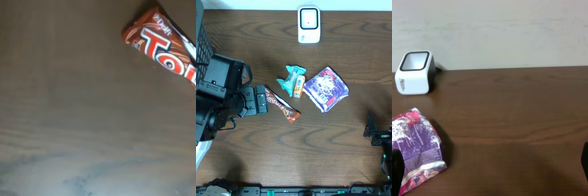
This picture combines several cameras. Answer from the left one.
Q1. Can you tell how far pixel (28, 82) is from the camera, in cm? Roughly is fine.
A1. The depth is 37 cm.

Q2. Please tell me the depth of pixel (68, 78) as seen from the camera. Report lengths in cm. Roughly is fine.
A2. Roughly 37 cm.

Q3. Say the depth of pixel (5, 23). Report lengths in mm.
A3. The depth is 374 mm.

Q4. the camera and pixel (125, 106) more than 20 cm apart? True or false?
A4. True

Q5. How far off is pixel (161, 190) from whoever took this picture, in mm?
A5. The camera is 359 mm from pixel (161, 190).

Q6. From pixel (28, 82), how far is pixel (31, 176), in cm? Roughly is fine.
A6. approx 10 cm

